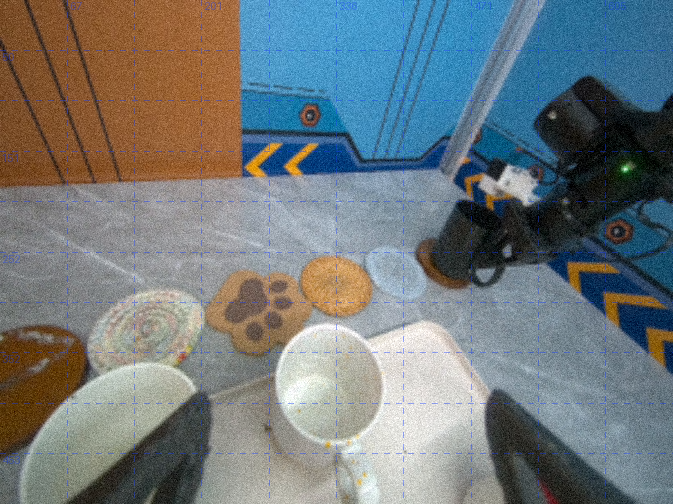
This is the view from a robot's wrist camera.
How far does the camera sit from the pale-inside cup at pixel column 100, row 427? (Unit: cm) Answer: Looks like 20.3 cm.
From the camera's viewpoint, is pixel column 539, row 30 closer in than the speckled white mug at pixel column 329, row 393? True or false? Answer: False.
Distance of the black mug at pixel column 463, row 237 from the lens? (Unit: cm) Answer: Roughly 42.9 cm.
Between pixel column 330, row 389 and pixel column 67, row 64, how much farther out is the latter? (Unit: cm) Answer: Roughly 8.3 cm farther from the camera.
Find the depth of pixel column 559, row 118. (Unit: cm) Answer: Maybe 28.9 cm.
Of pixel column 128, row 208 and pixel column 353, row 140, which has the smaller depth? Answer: Closer: pixel column 128, row 208
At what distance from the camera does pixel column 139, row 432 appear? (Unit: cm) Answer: Maybe 23.5 cm.
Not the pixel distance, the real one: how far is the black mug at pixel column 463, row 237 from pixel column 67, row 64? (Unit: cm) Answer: Straight line: 59.5 cm.
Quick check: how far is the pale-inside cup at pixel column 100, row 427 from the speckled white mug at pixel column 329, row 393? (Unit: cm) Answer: That's roughly 18.6 cm.
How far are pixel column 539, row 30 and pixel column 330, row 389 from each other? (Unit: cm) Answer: About 79.5 cm apart.
